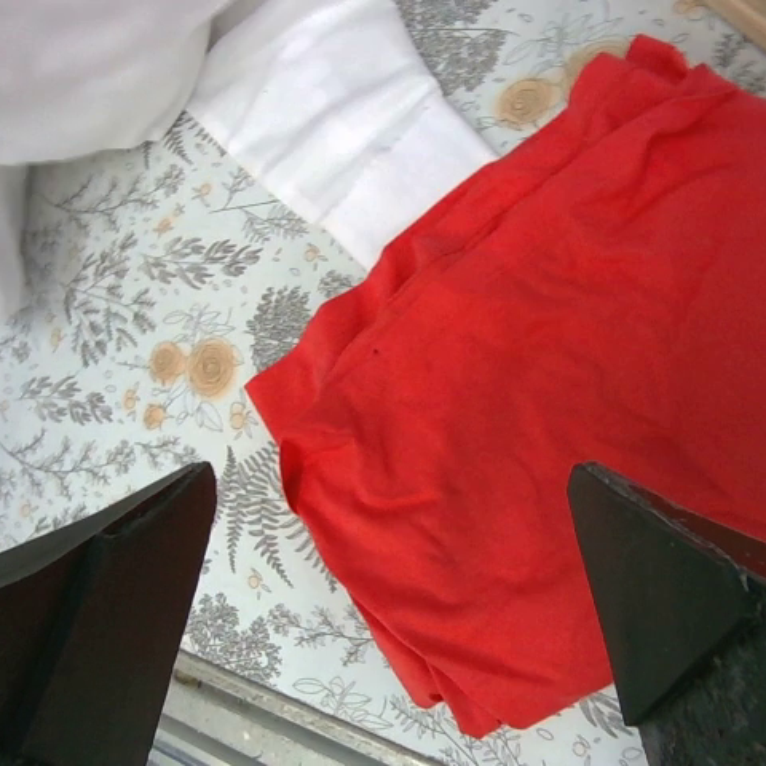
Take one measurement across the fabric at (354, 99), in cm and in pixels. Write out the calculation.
Real span: about 12.6 cm
Opposite edges: (260, 182), (412, 48)
Apparent span = sqrt((412 - 260)^2 + (182 - 48)^2) = 203 px
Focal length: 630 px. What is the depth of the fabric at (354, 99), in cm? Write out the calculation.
Distance = focal length * real span / apparent span = 630 * 12.6 / 203 = 39.1 cm
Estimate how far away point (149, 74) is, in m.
0.407
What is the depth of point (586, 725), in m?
0.293
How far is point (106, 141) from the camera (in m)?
0.429
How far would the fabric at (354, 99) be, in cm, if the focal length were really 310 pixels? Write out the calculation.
Distance = focal length * real span / apparent span = 310 * 12.6 / 203 = 19.2 cm
